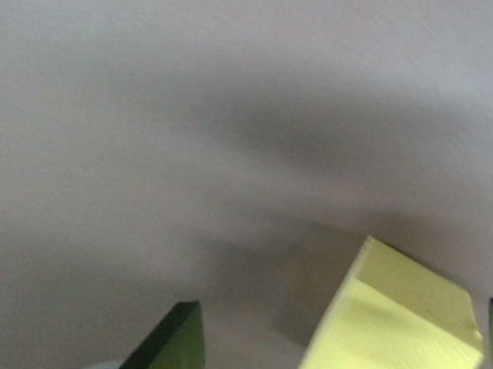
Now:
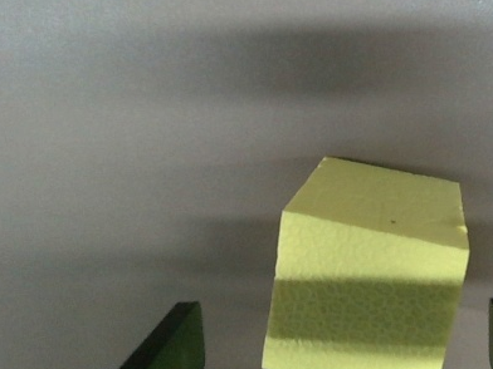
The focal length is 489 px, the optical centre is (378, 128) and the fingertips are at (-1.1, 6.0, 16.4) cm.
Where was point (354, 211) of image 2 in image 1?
[400, 294]
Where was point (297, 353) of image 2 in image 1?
out of view
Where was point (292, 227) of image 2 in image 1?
[356, 292]
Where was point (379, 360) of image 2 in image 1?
out of view
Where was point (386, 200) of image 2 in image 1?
[421, 291]
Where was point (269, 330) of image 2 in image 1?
out of view
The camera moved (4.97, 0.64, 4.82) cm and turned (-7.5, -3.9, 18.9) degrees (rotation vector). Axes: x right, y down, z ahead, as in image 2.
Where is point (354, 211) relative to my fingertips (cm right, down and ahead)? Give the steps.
In image 1: (400, 294)
Lens distortion: small
Corrected for the turn = (400, 294) rotated by (7.5, 3.9, -18.9) degrees = (473, 207)
Shift in x = 473 - 354 = 119 px
Pixels from centre = 473 - 378 = 95 px
Depth = (focal length · move right - pixels from centre · move ahead) / shift = (489 · 4.97 - 95 · 4.82) / 119 = (2430.33 - 457.9) / 119 = 1972.43 / 119 = 16.6 cm
Right of the camera = (x - centre x) · depth / focal length = (354 - 378) · 16.6 / 489 = -0.8 cm
Down from the camera = (y - centre y) · depth / focal length = (211 - 128) · 16.6 / 489 = 2.8 cm
From the fingertips = (right, down, depth) - fingertips = (-0.8, 2.8, 16.6) - (-1.1, 6.0, 16.4) = (0.3, -3.2, 0.2) cm
Between the fingers? no
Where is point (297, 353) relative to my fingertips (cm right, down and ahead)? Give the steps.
In image 1: out of view, so can't triangulate
Depth ≈ 16.4 cm
Right of the camera = (x - centre x) · depth / focal length = (297 - 378) · 16.4 / 489 = -2.7 cm
Down from the camera = (y - centre y) · depth / focal length = (353 - 128) · 16.4 / 489 = 7.5 cm
From the fingertips = (right, down, depth) - fingertips = (-2.7, 7.5, 16.4) - (-1.1, 6.0, 16.4) = (-1.6, 1.5, 0.0) cm
Between the fingers? maybe
